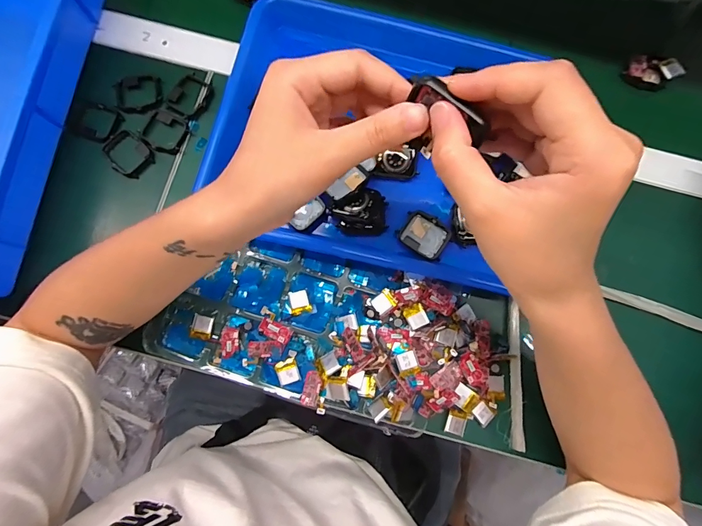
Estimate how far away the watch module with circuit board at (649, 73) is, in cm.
40.8
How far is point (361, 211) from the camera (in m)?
0.34
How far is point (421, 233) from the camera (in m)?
0.35
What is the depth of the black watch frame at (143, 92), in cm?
39.4
